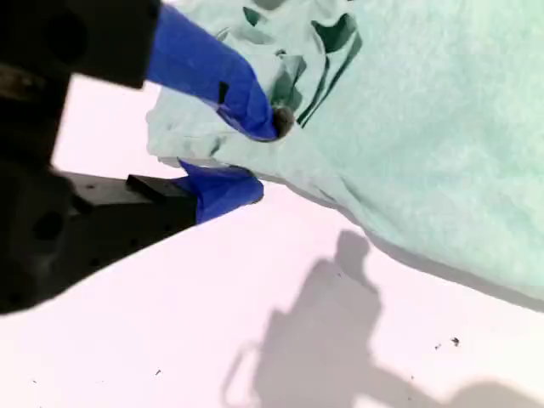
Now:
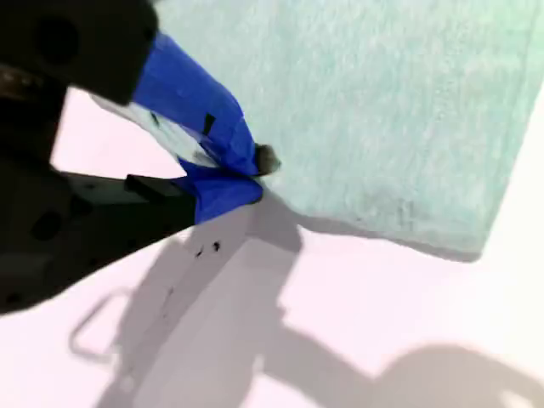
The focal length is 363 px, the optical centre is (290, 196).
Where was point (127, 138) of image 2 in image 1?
[315, 211]
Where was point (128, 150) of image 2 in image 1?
[320, 223]
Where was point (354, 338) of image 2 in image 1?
out of view
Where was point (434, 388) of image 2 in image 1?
out of view
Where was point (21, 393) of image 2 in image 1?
out of view
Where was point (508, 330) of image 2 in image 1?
out of view
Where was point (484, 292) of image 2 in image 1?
out of view
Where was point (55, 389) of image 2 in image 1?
out of view
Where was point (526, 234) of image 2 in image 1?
out of view
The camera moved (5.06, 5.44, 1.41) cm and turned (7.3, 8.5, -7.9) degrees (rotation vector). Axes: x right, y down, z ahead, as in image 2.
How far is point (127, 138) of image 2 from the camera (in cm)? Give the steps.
Match in image 1: (315, 211)
Lens distortion: small
With the camera's turn undone = (315, 211) rotated by (-7.3, -8.5, 7.9) degrees = (256, 257)
Shift in x = 256 − 127 = 129 px
Pixels from centre = 256 − 290 = -34 px
Depth = (focal length × move right − pixels from centre × move ahead) / shift = (363 × 5.06 − (-34) × 1.41) / 129 = (1836.78 − (-47.94)) / 129 = 1884.72 / 129 = 14.6 cm
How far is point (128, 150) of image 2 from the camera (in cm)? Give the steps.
Match in image 1: (320, 223)
Lens distortion: small
With the camera's turn undone = (320, 223) rotated by (-7.3, -8.5, 7.9) degrees = (259, 270)
Shift in x = 259 − 128 = 131 px
Pixels from centre = 259 − 290 = -31 px
Depth = (focal length × move right − pixels from centre × move ahead) / shift = (363 × 5.06 − (-31) × 1.41) / 131 = (1836.78 − (-43.71)) / 131 = 1880.49 / 131 = 14.4 cm
